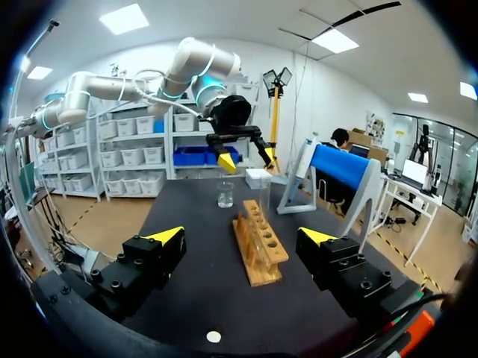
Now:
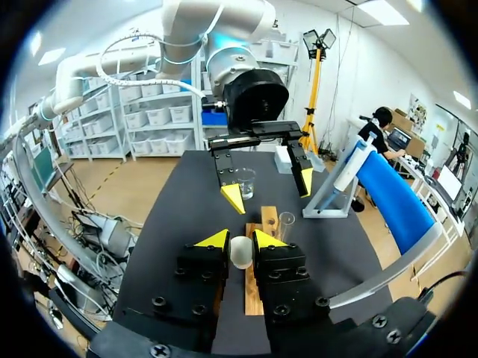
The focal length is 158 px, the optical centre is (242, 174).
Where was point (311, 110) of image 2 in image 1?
[273, 143]
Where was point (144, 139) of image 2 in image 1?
[118, 179]
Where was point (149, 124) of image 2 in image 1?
[124, 164]
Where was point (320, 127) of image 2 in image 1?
[282, 160]
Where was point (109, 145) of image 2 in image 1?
[83, 182]
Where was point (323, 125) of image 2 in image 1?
[286, 158]
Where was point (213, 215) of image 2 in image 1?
[202, 219]
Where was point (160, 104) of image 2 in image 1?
[133, 144]
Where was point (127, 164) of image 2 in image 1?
[101, 203]
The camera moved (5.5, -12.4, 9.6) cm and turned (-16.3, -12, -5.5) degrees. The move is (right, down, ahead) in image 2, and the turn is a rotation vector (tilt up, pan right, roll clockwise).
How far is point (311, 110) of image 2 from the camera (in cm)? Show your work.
Match in image 1: (273, 143)
Lens distortion: too large to triangulate
Estimated depth ≈ 158.8 cm
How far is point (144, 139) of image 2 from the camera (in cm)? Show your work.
Match in image 1: (118, 179)
Lens distortion: too large to triangulate
Estimated depth ≈ 196.1 cm
